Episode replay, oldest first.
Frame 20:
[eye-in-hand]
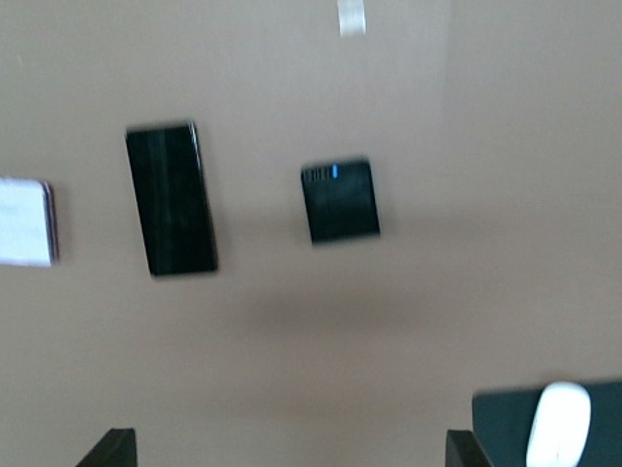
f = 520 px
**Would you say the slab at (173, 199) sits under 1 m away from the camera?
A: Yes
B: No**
A

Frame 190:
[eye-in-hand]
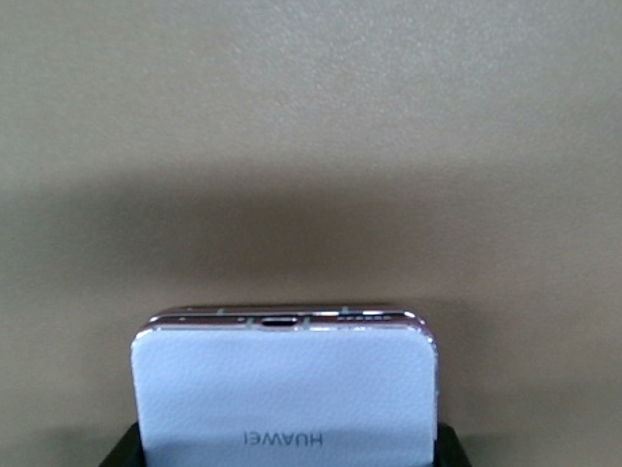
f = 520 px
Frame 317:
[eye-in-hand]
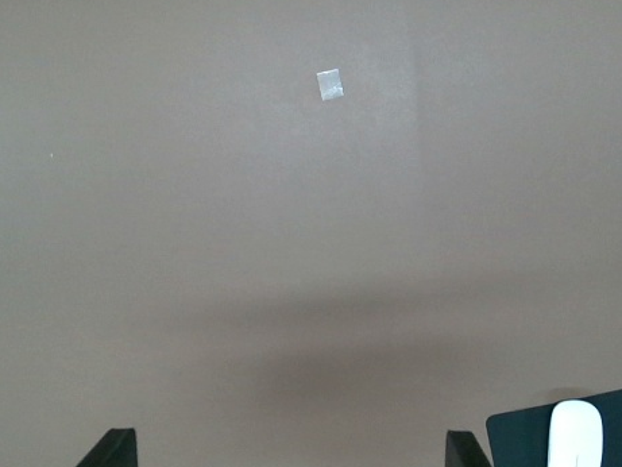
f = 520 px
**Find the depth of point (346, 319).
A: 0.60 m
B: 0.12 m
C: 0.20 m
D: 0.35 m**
A

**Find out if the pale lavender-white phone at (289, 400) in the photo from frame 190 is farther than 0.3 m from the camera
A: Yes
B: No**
B

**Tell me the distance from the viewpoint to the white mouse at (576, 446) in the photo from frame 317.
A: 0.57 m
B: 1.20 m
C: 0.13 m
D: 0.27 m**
A

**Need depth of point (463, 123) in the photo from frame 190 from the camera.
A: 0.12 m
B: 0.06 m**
A

